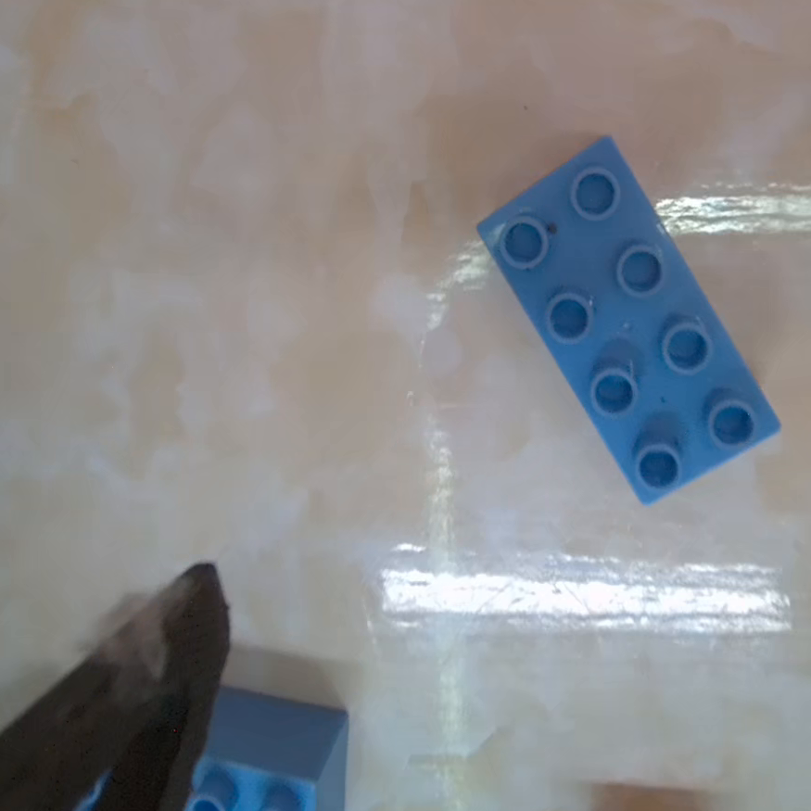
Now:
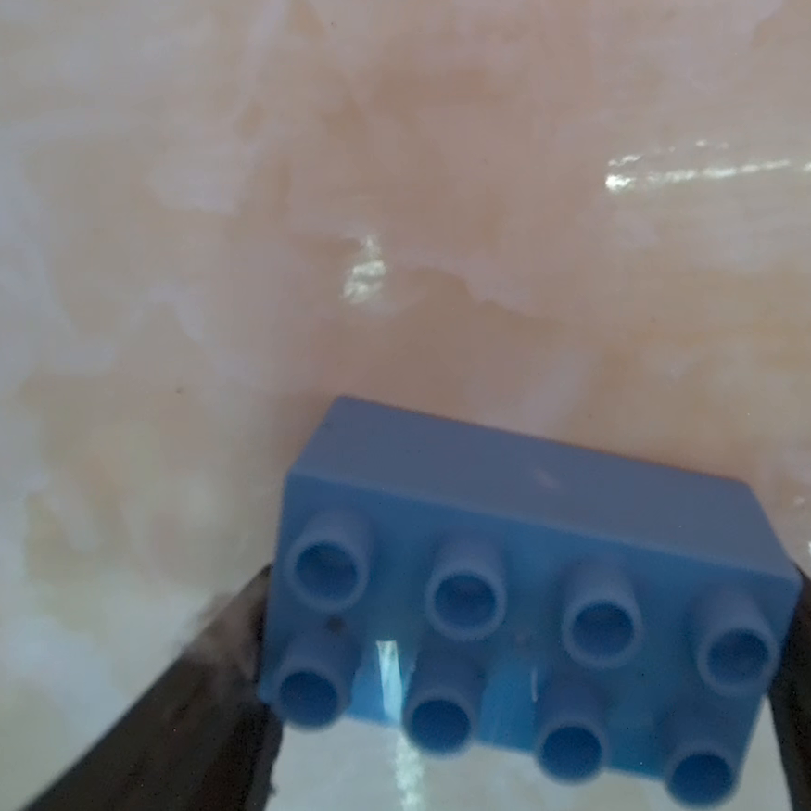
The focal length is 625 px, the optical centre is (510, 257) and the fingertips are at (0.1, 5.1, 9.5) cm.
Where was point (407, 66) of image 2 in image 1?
out of view
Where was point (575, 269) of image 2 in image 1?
[807, 18]
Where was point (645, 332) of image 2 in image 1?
out of view
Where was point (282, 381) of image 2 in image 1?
[595, 100]
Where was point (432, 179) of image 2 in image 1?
out of view
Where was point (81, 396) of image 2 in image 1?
[458, 110]
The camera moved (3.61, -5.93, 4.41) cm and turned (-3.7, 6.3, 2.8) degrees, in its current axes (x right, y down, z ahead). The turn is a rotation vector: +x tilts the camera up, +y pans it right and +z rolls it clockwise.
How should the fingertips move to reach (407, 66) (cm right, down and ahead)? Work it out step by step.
In image 1: out of view, so can't triangulate
Depth by eye ≈ 8.5 cm
Right of the camera ≈ -1.4 cm
Down from the camera ≈ -2.4 cm
Offset = (right, down, depth) - fingertips = (-1.4, -2.4, 8.5) - (0.1, 5.1, 9.5) = (-1.5, -7.5, -1.0) cm
Between the fingers? no
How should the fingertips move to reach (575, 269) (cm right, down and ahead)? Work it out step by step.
In image 1: (807, 18)
Lens distortion: small
Without the rotation = (807, 18) rotated by (3.7, -6.3, -2.8) degrees = (721, -30)
Parallax in y = -30 - 269 = -299 px
Pixels from centre = -30 - 257 = -287 px
Depth = (focal length * move down - pixels from centre * move ahead) / parallax = (625 * (-5.93) - (-287) * 4.41) / (-299) = (-3706.25 - (-1265.67)) / (-299) = -2440.58 / (-299) = 8.2 cm
Right of the camera = (x - centre x) * depth / focal length = (575 - 510) * 8.2 / 625 = 0.9 cm
Down from the camera = (y - centre y) * depth / focal length = (269 - 257) * 8.2 / 625 = 0.2 cm
Offset = (right, down, depth) - fingertips = (0.9, 0.2, 8.2) - (0.1, 5.1, 9.5) = (0.8, -4.9, -1.3) cm
Between the fingers? no
